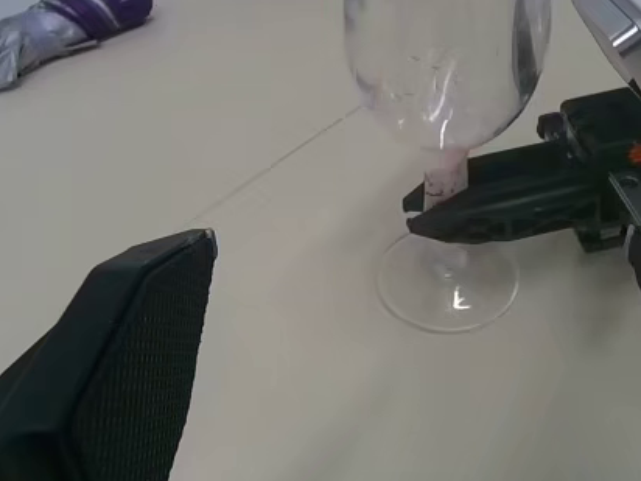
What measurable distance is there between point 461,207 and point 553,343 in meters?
0.074

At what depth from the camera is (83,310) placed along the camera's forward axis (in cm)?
7.3

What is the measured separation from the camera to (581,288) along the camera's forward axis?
269mm

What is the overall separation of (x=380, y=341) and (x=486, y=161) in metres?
0.090

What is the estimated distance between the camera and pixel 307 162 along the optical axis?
1.230 ft

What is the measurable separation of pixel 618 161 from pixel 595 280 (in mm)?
76

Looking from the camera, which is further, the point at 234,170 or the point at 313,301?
the point at 234,170

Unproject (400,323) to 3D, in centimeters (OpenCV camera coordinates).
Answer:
(3.6, 3.6, 27.4)

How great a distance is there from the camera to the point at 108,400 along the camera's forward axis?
67 millimetres

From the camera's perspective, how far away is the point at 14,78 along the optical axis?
0.509 metres

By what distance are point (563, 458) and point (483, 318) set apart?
0.226 feet

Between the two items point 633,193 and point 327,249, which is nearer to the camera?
point 633,193

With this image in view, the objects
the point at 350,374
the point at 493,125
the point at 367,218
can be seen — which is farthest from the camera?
the point at 367,218

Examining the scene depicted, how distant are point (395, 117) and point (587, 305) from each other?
131 mm

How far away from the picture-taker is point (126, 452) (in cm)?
7.1

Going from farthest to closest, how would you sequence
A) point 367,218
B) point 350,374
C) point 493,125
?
1. point 367,218
2. point 350,374
3. point 493,125

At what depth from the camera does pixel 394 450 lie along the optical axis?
0.231 meters

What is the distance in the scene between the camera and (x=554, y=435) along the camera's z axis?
8.78 inches

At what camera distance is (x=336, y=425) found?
243 millimetres

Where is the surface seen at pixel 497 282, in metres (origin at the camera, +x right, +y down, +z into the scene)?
(0.082, 0.019, 0.281)

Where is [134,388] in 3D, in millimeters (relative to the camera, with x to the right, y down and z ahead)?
(-21, 17, 73)

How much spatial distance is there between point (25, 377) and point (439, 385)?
0.204 m

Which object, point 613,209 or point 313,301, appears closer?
point 613,209
